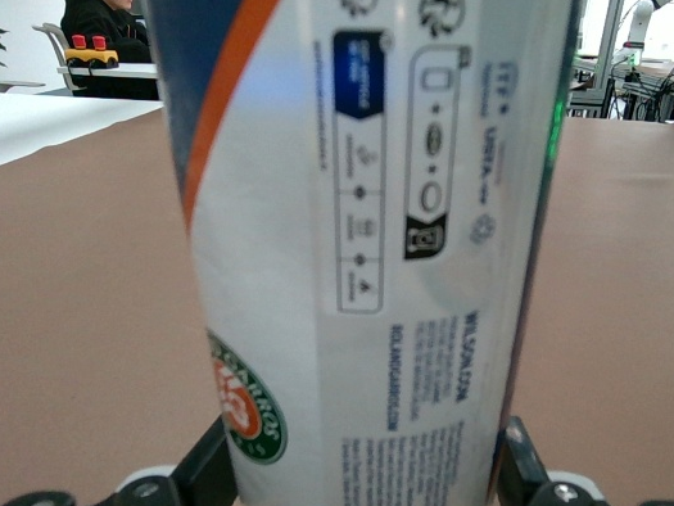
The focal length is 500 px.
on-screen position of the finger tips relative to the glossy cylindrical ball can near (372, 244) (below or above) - Below
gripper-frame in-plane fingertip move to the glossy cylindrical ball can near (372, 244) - Right by 0.6 centimeters, then up by 7.3 centimeters
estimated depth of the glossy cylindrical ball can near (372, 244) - 7.2 centimeters
